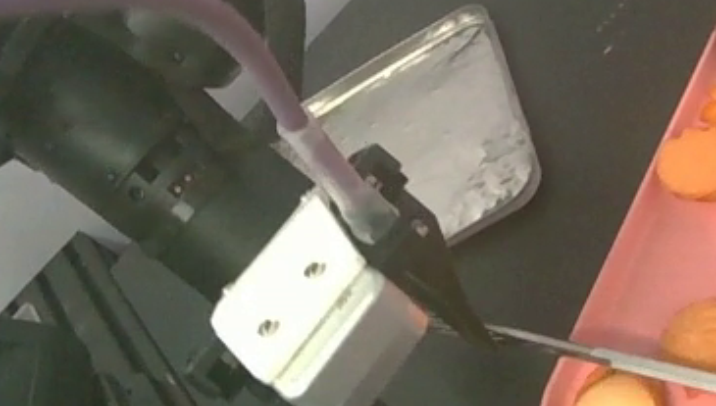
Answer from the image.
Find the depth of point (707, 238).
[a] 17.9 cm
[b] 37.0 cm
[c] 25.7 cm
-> b
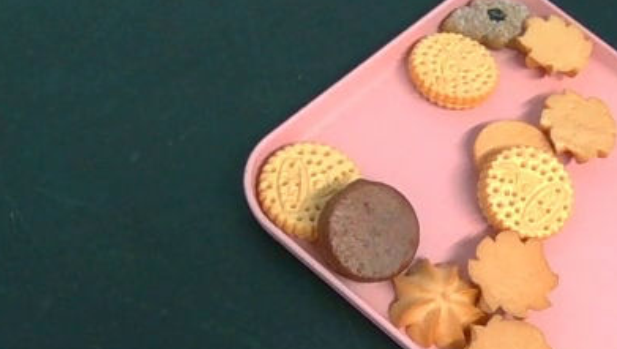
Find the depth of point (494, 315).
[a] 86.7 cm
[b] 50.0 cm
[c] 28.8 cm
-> c
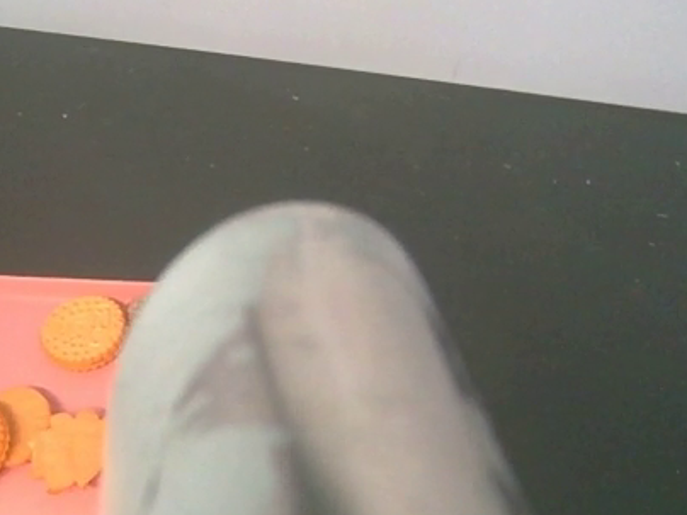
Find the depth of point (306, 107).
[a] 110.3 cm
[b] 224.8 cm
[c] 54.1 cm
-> c
